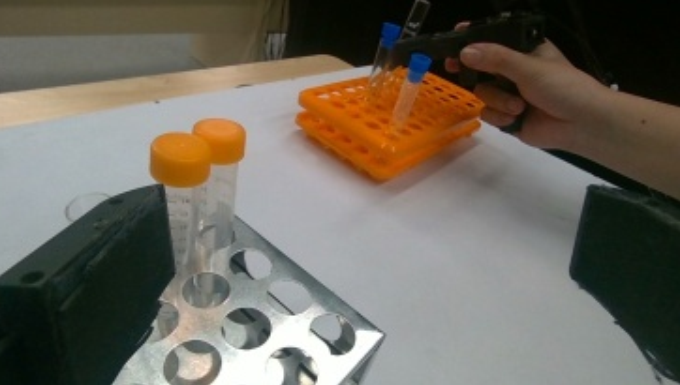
Depth estimate for the spot at x=605, y=164, please. (Unit: centimeters) Round it. That's 39 centimeters.
How far does the metal rack at x=307, y=342 lie from the point of view of this shot in centimeters? Round it. 15 centimeters from the camera.
Depth to the spot at x=493, y=275, please. (Unit: centimeters) Round it. 33 centimeters or so.
Which one is farther, camera-wise: the spot at x=57, y=27 or the spot at x=15, y=224? Probably the spot at x=57, y=27.
What is the Euclidean distance between the spot at x=605, y=164 and the metal rack at x=307, y=342 in centimeters? Round it. Around 36 centimeters, point to point.
Would you say the spot at x=419, y=384 or the spot at x=339, y=382 is farther from the camera? The farther one is the spot at x=419, y=384.
depth of the spot at x=91, y=49
(Unit: centimeters) Round it. Around 198 centimeters.
How far does the spot at x=91, y=49 sit from the spot at x=57, y=27 in centimeters? Round it. Estimated: 75 centimeters.
